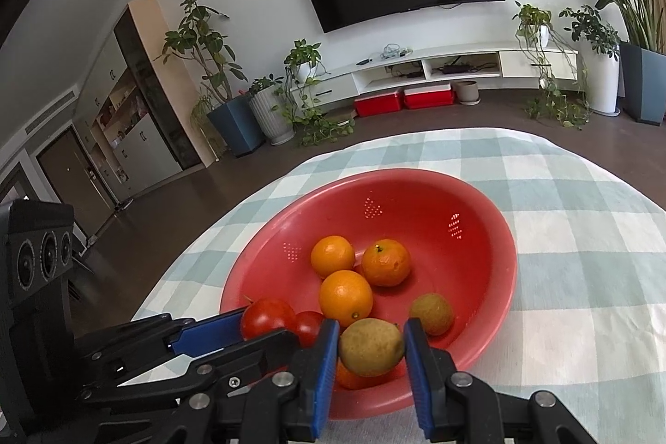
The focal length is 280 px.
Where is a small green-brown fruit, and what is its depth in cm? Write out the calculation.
Position in the image: (432, 314)
Endpoints: (417, 297), (449, 329)
Apparent span = √((449 - 417)² + (329 - 297)²) = 45 px
Actual span ≈ 2.9 cm
Depth = focal length · actual span / apparent span = 280 · 2.9 / 45 = 18.0 cm
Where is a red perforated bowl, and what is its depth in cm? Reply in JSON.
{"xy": [485, 230], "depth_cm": 16.0}
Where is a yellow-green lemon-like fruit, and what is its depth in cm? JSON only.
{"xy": [372, 346], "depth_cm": 10.8}
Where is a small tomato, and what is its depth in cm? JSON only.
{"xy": [308, 326], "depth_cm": 17.8}
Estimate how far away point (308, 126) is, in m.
2.009
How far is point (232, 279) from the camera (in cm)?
19.1
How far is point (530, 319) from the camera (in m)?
0.163
